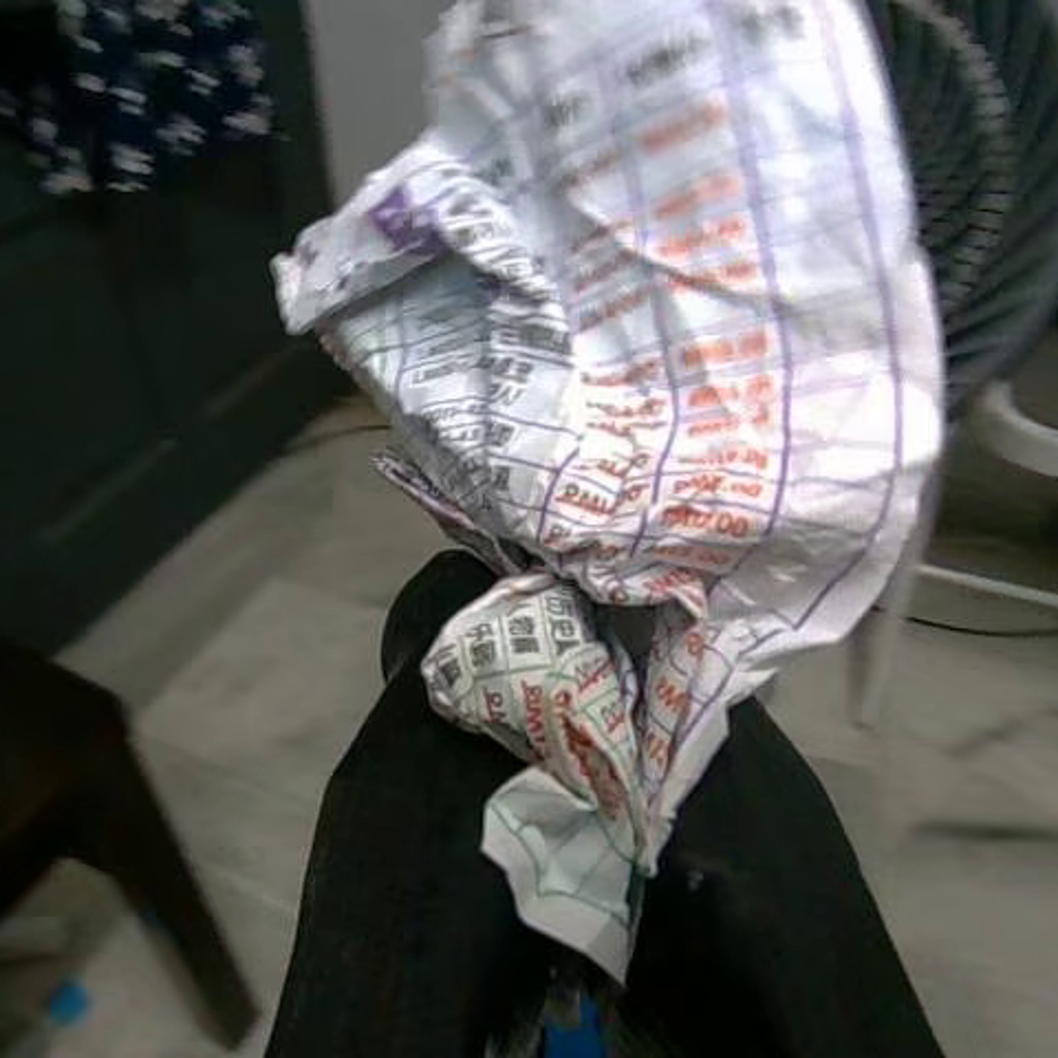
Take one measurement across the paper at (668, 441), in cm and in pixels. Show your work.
Physical span ≈ 4.1 cm
Edges: (445, 525), (938, 340)
Span in the image = √((938 − 445)² + (525 − 340)²) = 527 px
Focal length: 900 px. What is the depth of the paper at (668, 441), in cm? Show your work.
Distance = focal length × physical span / span in the image = 900 × 4.1 / 527 = 7.0 cm
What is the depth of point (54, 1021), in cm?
79.7
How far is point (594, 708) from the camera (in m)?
0.061
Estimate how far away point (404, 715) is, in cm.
6.7
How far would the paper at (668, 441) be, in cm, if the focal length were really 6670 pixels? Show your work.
Distance = focal length × physical span / span in the image = 6670 × 4.1 / 527 = 51.9 cm
